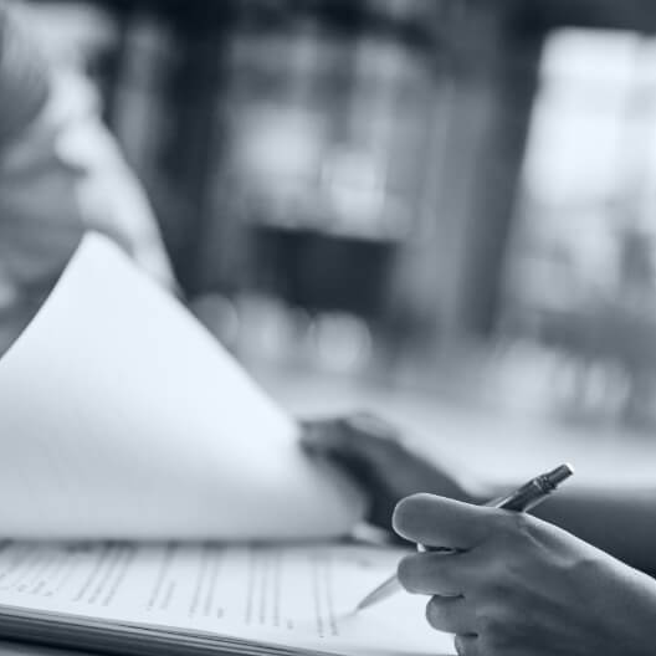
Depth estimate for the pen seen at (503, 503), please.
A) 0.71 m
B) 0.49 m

A)

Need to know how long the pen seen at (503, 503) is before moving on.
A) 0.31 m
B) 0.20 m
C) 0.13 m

C)

